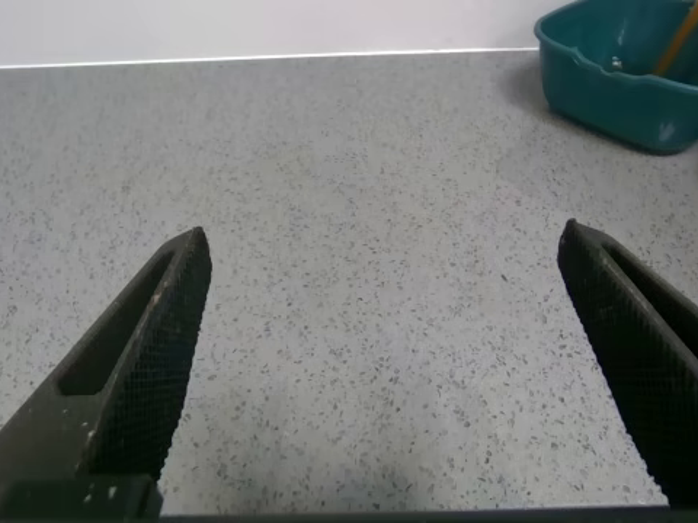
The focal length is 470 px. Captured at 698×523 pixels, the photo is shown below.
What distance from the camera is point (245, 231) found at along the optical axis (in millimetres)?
377

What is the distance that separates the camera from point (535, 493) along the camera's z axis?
0.783 ft

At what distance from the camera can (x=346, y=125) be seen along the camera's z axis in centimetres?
48.8

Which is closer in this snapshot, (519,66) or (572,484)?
(572,484)

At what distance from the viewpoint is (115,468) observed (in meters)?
0.071

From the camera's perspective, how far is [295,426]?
26.4 cm

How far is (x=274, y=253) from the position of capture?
359 millimetres

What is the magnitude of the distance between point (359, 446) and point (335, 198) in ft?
0.708

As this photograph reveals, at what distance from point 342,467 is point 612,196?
0.325 metres

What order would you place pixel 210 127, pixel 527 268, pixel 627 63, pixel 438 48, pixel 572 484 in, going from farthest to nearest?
pixel 438 48 → pixel 627 63 → pixel 210 127 → pixel 527 268 → pixel 572 484

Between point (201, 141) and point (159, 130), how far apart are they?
0.179ft

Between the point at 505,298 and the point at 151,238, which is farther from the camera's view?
the point at 151,238

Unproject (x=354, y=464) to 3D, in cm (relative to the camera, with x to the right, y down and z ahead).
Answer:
(0.3, 10.8, 24.9)

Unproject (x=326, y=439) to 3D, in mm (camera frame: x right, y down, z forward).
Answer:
(-12, 98, 259)

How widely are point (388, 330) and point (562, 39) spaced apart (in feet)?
1.274

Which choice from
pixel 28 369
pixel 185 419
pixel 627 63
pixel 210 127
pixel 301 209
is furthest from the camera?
pixel 627 63

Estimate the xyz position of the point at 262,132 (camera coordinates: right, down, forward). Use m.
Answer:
(-0.089, -0.132, 0.480)

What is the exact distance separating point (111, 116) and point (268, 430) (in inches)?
16.17

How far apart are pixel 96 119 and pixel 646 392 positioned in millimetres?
557

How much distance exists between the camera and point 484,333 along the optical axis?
30.7 cm

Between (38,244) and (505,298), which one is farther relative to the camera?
(38,244)

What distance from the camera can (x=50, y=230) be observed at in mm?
379

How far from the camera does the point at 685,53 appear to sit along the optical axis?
0.512m
